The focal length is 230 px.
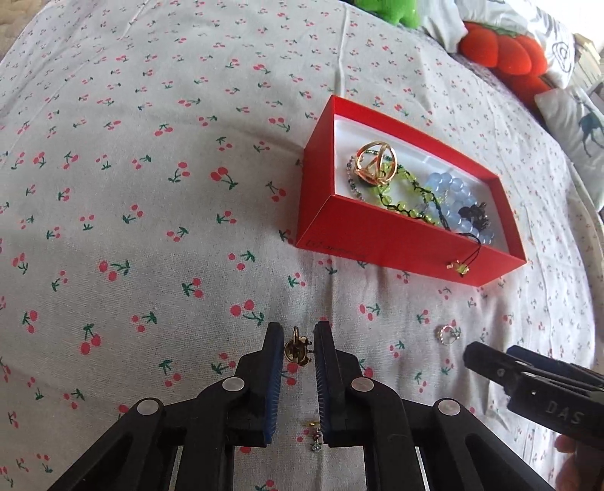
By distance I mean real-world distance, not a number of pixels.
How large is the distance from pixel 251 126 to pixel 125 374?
19.0cm

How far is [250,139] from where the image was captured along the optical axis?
193 millimetres

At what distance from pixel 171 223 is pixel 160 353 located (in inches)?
2.93

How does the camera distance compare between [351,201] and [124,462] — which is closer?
[124,462]

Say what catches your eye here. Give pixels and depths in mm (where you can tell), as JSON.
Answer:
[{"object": "gold ring", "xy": [374, 161]}, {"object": "small gold earring", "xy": [298, 349]}, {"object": "red box", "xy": [381, 241], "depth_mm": 163}, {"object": "small beaded ring", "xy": [447, 334]}]

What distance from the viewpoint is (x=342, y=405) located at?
0.071 meters

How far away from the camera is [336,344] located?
155mm

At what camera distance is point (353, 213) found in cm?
14.0

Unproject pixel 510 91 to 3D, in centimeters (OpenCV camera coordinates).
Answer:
(63.9, -49.8, 56.0)

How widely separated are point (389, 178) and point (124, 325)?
0.181 meters

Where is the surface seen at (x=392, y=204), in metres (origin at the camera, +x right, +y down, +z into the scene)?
(0.058, -0.032, 0.171)

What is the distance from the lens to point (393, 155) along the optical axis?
0.167m

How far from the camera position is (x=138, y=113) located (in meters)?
0.174

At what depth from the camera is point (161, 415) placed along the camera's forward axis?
0.201 feet

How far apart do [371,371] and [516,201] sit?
32.4cm

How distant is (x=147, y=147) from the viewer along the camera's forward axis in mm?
163

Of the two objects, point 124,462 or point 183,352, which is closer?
point 124,462

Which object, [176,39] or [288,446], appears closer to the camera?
[288,446]
